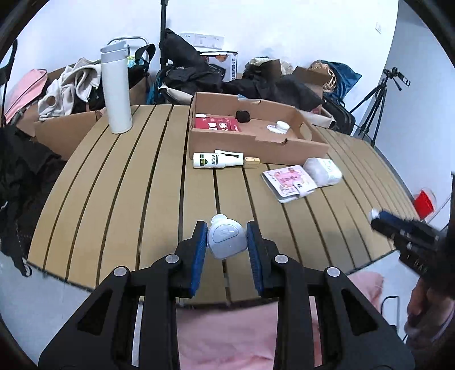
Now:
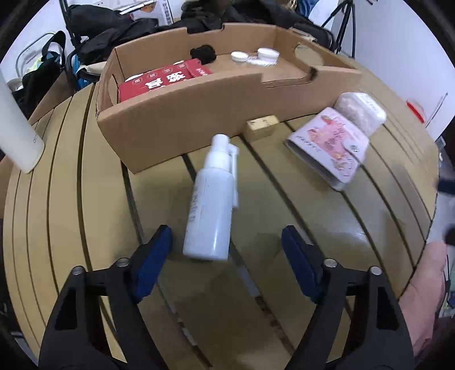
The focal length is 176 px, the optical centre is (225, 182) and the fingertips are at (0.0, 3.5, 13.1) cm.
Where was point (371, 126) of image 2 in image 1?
[323, 180]
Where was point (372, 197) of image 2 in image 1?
[303, 213]
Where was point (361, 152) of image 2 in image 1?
[304, 189]
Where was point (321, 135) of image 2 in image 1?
[281, 175]
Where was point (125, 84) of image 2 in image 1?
[198, 118]
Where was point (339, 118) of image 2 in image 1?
[301, 171]
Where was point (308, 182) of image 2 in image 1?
[266, 194]
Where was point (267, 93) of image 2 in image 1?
[257, 146]
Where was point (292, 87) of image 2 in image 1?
[272, 146]
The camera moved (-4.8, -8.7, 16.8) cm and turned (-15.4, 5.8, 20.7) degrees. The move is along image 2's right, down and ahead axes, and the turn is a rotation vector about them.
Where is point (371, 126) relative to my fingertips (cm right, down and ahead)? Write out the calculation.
Same point in image 1: (323, 180)
Lens distortion: too large to triangulate
Estimated depth: about 15.5 cm
Right of the camera: about 18.4 cm
Down from the camera: about -7.0 cm
Offset = (right, down, depth) - fingertips = (18.4, -7.0, 15.5) - (0.0, 3.5, 13.1) = (18.4, -10.5, 2.4) cm
Between the fingers? no
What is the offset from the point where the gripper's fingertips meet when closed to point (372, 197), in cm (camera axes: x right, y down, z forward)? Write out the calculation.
Same point in image 1: (303, 213)
Lens distortion: too large to triangulate
Estimated depth: about 14.3 cm
Right of the camera: about 16.3 cm
Down from the camera: about 1.7 cm
Offset = (right, down, depth) - fingertips = (16.3, 1.7, 14.3) - (0.0, 3.5, 13.1) = (16.3, -1.8, 1.2) cm
Between the fingers? no
